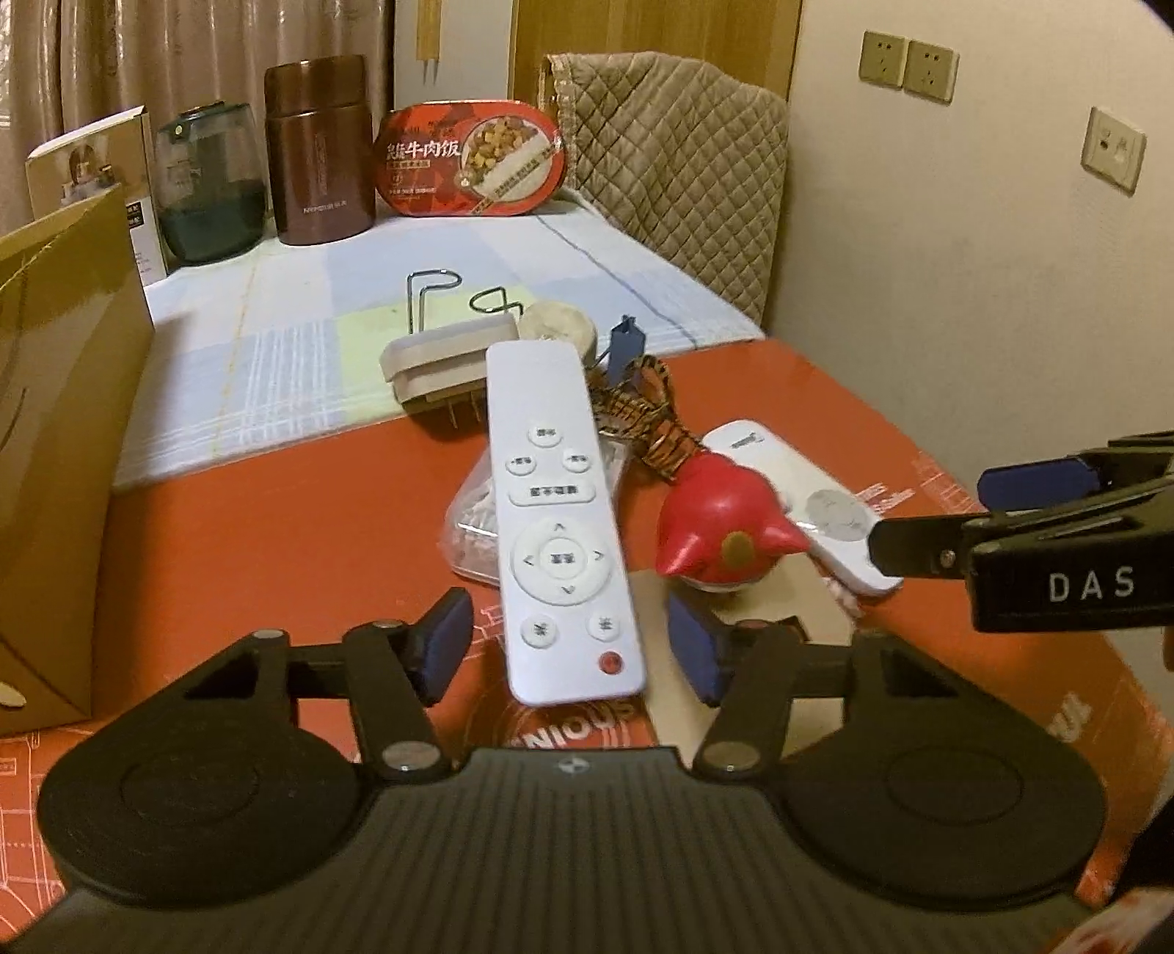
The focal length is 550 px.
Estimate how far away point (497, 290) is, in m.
0.399
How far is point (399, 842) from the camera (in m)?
0.045
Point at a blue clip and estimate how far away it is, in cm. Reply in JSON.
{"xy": [625, 346], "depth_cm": 28.9}
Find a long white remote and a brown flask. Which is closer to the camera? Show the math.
Long white remote: at (572, 641), depth ≈ 15.4 cm
Brown flask: at (315, 100), depth ≈ 39.0 cm
Depths: 15.4 < 39.0
Closer: long white remote
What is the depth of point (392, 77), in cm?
106.9
